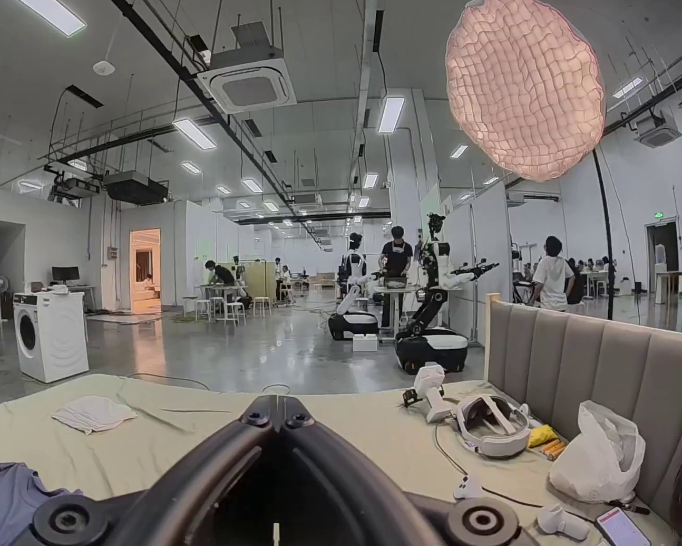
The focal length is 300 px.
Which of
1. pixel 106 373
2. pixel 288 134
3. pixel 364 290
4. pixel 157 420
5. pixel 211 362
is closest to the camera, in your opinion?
pixel 157 420

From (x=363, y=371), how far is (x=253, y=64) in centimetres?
347.6

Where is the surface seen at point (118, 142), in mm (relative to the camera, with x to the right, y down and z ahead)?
(-4210, -2599, 4332)

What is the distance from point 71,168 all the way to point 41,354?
18.860 feet

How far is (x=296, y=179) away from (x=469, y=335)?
6342 millimetres

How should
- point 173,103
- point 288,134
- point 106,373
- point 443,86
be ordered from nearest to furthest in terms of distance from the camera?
1. point 106,373
2. point 173,103
3. point 443,86
4. point 288,134

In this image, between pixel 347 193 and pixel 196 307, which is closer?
pixel 196 307

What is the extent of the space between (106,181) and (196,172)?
2.546 m

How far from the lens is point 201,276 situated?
22.875ft

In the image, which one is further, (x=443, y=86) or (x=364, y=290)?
(x=443, y=86)

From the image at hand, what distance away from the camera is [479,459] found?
2.206ft

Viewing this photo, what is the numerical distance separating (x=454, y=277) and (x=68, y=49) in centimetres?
695.4

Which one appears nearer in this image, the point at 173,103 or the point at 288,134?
the point at 173,103

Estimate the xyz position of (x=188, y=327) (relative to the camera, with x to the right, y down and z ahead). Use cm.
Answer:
(-281.7, 105.3, 502.4)

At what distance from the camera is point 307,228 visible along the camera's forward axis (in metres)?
7.578

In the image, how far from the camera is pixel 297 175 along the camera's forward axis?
816.4cm

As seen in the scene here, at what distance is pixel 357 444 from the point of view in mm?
808

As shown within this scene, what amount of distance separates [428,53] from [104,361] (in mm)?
7383

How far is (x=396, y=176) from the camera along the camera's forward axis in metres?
6.389

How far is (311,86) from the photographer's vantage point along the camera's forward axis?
584.7 cm

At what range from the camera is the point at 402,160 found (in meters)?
6.382

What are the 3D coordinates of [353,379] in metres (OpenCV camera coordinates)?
(0.141, 0.994, 2.731)

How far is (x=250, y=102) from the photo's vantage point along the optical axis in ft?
11.128
